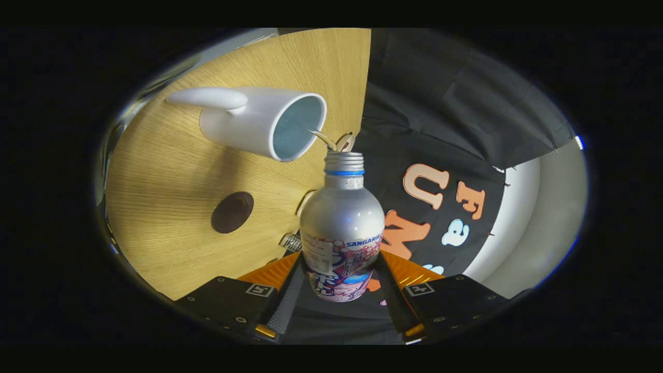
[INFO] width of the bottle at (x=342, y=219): 61 millimetres.
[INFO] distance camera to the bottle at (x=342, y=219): 104 millimetres.
